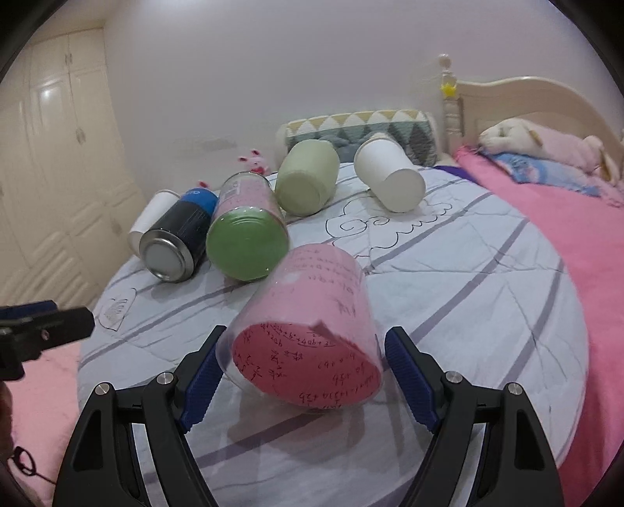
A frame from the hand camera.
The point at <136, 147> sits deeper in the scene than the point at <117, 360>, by 123.4 centimetres.
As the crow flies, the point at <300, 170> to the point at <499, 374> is 25.3 centimetres.
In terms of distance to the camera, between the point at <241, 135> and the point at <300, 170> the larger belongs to the point at <241, 135>.
